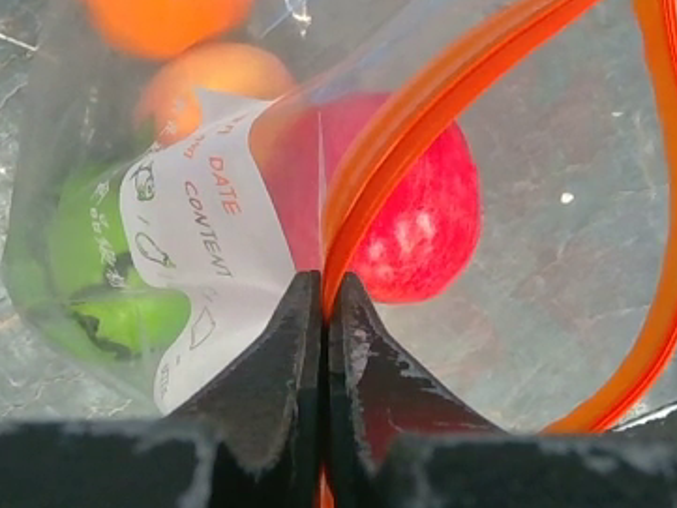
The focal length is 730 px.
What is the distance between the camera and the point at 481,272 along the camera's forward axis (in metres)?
0.406

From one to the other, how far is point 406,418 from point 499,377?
36.0 centimetres

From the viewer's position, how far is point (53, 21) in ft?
1.053

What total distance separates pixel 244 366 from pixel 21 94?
277 millimetres

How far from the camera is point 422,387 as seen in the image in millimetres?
90

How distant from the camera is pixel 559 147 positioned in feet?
1.313

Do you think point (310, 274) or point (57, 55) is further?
point (57, 55)

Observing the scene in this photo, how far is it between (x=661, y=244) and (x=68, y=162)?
0.332 metres

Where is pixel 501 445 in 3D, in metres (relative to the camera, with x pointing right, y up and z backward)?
(0.007, -0.009, -0.034)

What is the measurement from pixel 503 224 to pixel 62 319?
23.1cm

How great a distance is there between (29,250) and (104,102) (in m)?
0.078

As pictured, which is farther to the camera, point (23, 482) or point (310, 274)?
point (310, 274)

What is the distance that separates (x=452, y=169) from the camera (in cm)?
24.5

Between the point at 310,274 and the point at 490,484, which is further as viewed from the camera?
the point at 310,274

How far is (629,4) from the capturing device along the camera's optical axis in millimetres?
390

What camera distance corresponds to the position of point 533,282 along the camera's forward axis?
41.6cm

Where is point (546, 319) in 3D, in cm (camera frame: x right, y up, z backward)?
(11.9, -3.7, -42.4)

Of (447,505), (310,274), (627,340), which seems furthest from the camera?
(627,340)

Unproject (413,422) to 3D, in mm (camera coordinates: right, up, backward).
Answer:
(8, -18, -79)

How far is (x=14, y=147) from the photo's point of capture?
1.083ft

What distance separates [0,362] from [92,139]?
4.56 inches

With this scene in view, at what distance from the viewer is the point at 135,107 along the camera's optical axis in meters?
0.331

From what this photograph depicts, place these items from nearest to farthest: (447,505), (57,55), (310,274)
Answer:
(447,505) → (310,274) → (57,55)
